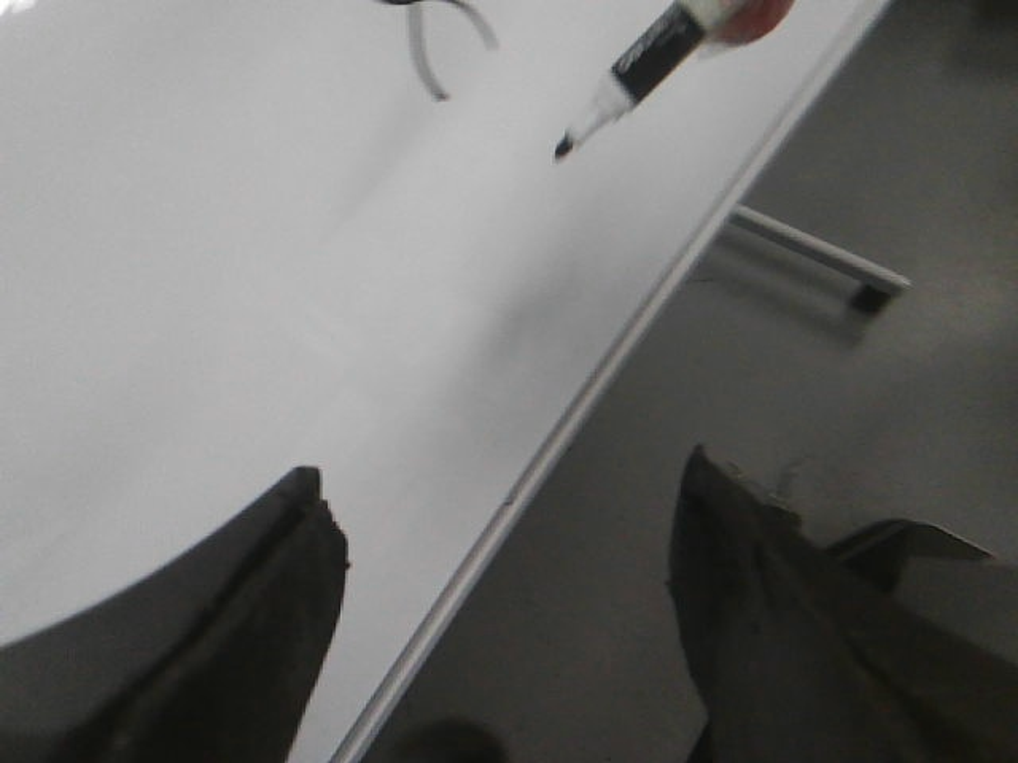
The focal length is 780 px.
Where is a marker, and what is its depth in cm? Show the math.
Location: (633, 78)
Edges: (626, 53), (656, 85)
Span in the image = √((656 − 626)² + (85 − 53)²) = 44 px
Actual span ≈ 1.4 cm
Distance from the camera = focal length × actual span ÷ span in the image = 780 × 1.4 ÷ 44 = 24.8 cm
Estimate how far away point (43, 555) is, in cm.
30.2
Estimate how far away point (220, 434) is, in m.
0.34
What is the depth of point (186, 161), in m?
0.31
